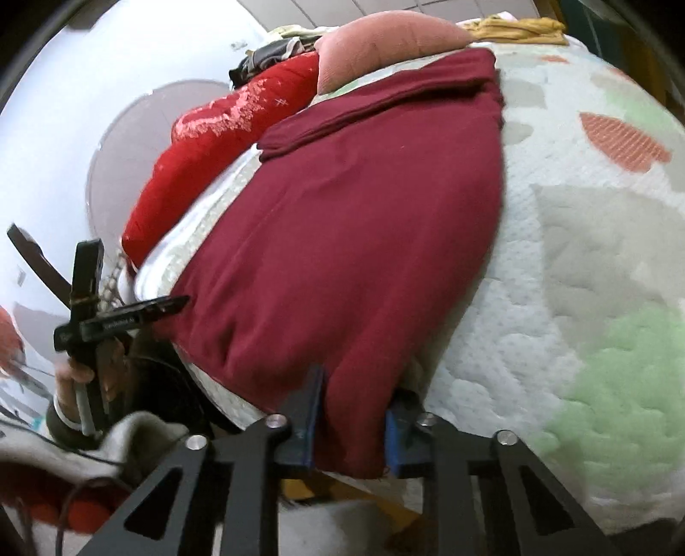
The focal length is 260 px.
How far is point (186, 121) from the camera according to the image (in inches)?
20.87

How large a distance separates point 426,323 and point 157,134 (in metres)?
1.68

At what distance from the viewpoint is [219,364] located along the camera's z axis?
17.2 centimetres

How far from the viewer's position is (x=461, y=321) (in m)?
0.11

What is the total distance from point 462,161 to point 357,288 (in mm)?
104

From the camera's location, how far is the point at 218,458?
6.1cm

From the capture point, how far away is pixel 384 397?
0.330 ft

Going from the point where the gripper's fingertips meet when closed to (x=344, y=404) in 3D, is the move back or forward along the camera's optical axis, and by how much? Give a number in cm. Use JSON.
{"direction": "back", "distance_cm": 2.0}

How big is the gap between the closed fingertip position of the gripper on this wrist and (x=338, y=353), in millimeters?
14

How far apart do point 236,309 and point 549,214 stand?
21.1 cm

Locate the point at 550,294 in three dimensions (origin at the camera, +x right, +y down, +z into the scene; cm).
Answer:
(8.7, -0.4, 8.7)

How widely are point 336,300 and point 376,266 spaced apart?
0.03 meters

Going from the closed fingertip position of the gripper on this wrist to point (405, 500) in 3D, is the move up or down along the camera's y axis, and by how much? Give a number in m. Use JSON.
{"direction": "down", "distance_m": 0.065}

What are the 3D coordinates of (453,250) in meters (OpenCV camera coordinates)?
(0.050, -0.024, 0.112)

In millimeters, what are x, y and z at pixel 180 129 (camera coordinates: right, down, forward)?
(-470, -500, 528)

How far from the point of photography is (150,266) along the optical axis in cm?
45.5

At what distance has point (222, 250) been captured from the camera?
0.857 feet

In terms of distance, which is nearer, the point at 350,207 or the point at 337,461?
the point at 337,461

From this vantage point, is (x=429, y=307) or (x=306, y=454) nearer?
(x=306, y=454)

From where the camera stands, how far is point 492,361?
93mm

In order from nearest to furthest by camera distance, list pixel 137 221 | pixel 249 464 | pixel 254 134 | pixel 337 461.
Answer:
pixel 249 464 < pixel 337 461 < pixel 137 221 < pixel 254 134

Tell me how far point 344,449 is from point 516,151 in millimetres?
204

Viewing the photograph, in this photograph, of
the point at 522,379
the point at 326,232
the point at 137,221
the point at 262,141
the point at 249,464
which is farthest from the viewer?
the point at 137,221

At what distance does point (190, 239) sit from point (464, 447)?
1.543 feet

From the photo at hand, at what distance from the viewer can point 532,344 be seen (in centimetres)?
8.5

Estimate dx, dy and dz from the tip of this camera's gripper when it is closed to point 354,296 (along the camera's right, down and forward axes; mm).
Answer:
(4, -40, 2)

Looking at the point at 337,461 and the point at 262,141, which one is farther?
the point at 262,141
